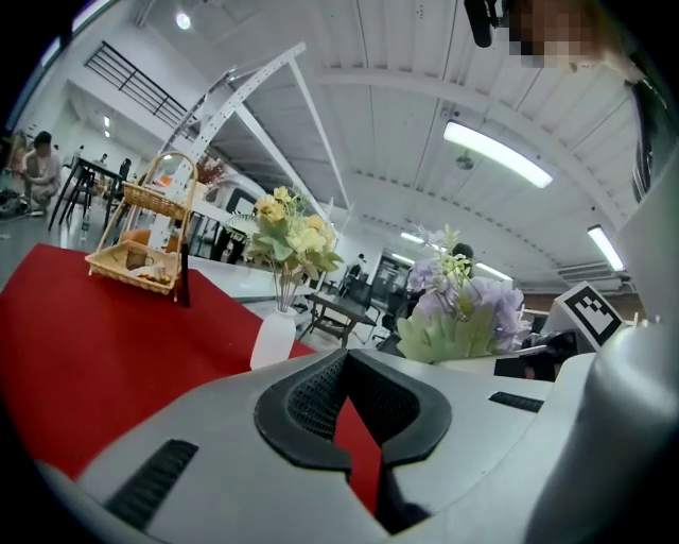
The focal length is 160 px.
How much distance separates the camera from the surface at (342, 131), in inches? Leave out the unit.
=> 75.2
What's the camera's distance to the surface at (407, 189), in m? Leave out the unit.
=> 2.662
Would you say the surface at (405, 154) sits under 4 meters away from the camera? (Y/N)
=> Y
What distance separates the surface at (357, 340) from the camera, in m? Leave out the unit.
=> 2.564
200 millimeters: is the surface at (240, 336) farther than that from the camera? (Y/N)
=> Y
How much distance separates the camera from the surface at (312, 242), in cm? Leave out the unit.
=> 25.5
